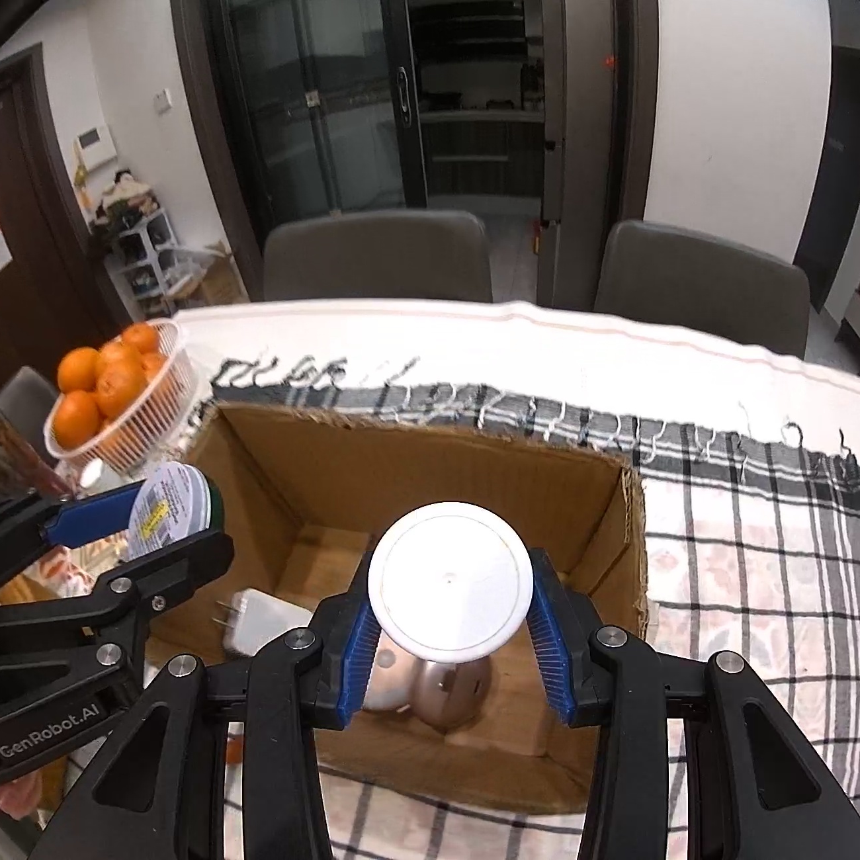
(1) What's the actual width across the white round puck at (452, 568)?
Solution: About 3.9cm across.
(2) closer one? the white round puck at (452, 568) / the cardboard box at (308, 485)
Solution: It's the white round puck.
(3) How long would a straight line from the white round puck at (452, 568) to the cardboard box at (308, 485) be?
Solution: 19.3cm or so.
